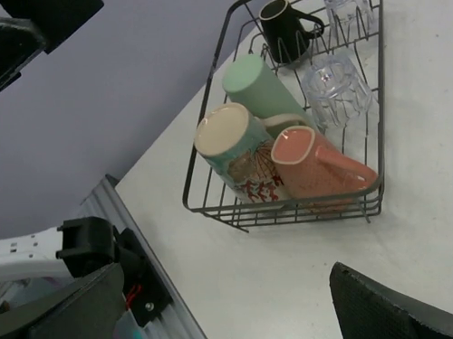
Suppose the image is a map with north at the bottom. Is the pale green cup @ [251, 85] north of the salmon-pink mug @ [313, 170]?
no
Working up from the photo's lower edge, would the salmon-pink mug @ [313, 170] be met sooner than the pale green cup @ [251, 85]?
yes
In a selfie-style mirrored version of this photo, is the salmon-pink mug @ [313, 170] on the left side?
yes
